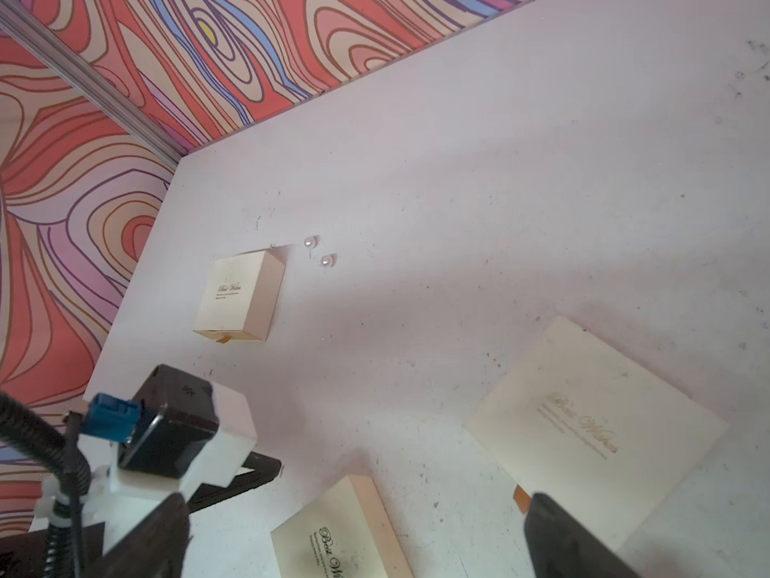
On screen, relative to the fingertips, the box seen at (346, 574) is lower.
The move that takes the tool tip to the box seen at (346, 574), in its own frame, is 0.7 cm left, 17.2 cm down and 8.2 cm forward.
